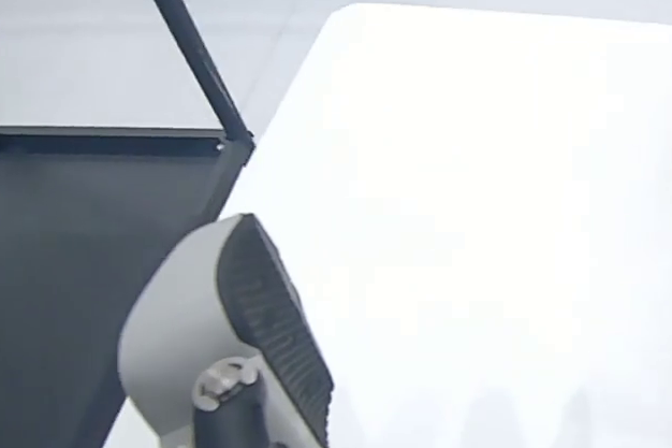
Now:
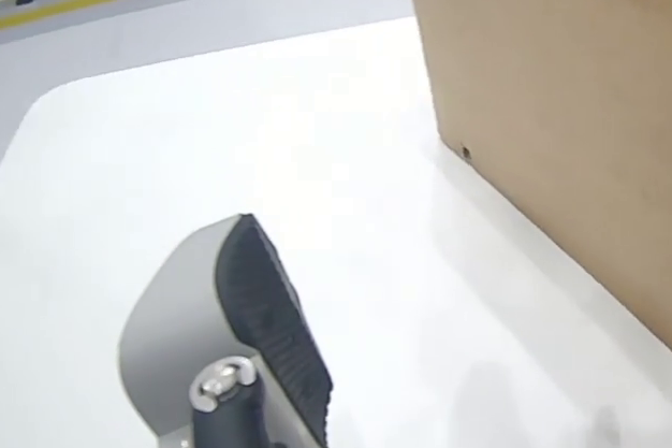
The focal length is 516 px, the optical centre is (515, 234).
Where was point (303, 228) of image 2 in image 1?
[576, 209]
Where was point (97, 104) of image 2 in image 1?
[388, 32]
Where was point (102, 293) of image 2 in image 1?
[393, 213]
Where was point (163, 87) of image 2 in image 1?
[449, 32]
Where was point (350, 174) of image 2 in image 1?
[622, 170]
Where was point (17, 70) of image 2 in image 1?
out of view
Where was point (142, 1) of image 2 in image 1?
out of view
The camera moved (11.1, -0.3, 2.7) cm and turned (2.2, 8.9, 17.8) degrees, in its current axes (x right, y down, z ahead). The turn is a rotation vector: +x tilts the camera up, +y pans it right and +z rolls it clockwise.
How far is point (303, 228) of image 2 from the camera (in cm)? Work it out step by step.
Same point in image 1: (576, 209)
Lens distortion: small
With the camera's turn undone = (576, 209) rotated by (-2.2, -8.9, -17.8) degrees = (489, 224)
Parallax in x = 489 - 303 = 186 px
Pixels from centre = 489 - 515 = -26 px
Depth = (focal length * move right - pixels from centre * move ahead) / parallax = (516 * 11.1 - (-26) * 2.7) / 186 = (5727.6 - (-70.2)) / 186 = 5797.8 / 186 = 31.2 cm
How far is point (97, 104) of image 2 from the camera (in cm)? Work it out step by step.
Same point in image 1: (388, 32)
Lens distortion: too large to triangulate
Estimated depth ~ 38.9 cm
